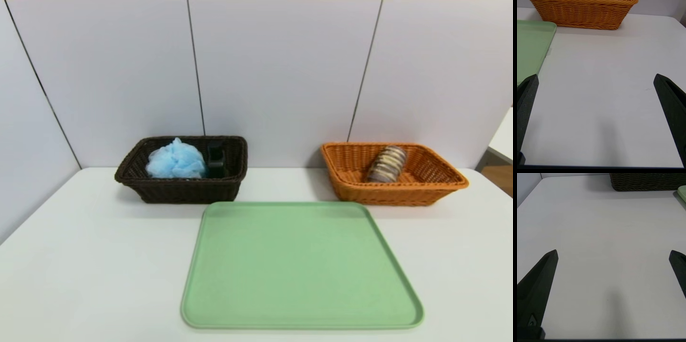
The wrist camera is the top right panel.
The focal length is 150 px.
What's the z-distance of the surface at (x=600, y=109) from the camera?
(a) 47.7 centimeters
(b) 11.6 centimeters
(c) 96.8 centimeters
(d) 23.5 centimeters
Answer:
(d)
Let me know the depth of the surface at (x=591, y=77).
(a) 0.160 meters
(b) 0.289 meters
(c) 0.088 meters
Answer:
(b)
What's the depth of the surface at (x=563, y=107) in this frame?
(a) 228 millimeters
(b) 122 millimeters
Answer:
(a)
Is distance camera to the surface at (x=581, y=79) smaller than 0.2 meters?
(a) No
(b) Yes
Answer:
(a)
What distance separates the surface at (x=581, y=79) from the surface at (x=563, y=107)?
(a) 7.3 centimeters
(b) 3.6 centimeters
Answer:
(a)
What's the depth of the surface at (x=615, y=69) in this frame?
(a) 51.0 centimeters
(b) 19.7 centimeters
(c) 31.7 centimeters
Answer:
(c)
